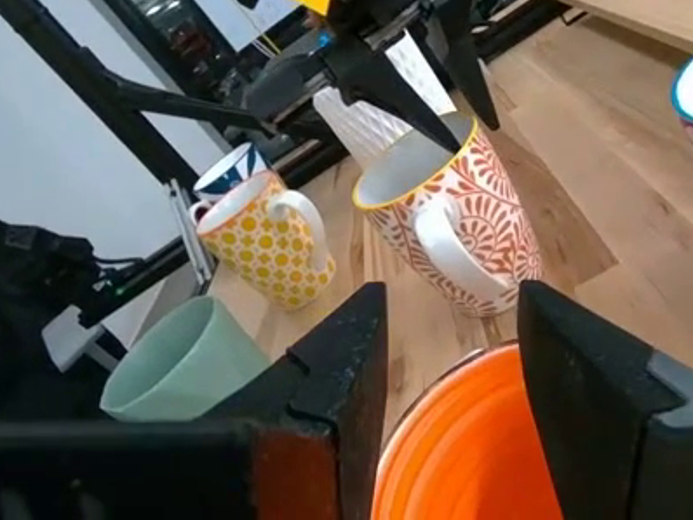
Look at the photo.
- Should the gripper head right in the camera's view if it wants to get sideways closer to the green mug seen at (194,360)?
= no
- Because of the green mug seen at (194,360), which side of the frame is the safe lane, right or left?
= right
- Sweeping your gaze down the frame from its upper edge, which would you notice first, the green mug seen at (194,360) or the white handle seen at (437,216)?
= the white handle
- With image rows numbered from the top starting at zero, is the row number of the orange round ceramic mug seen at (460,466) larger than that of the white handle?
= yes
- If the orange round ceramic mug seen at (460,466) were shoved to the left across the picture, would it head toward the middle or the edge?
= the middle
